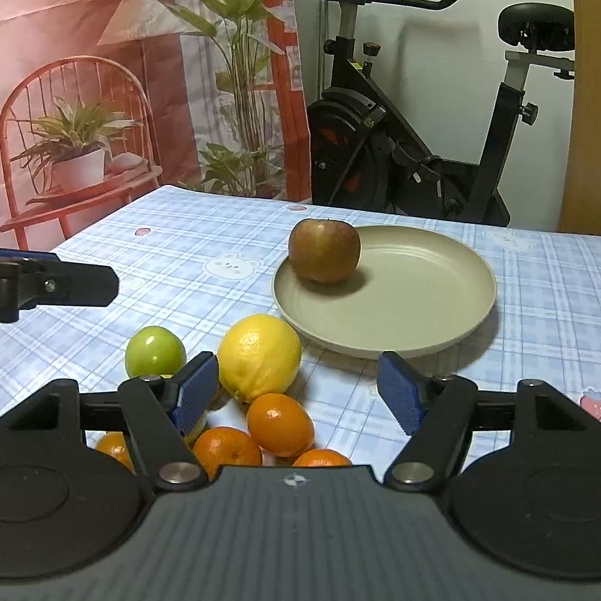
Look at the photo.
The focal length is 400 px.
Does the lemon need to move down or up in the image so that it reaches the red-brown apple?
=> Up
Pick the green fruit at (155, 352) as your reference: is the lemon to the left or to the right in the frame?
=> Right
In the picture, would the lemon be moved right or left to get to the beige plate at (431, 304)?
=> Right
In terms of the image's left and right, which way does the green fruit at (155, 352) go to reach the red-brown apple?
=> Right
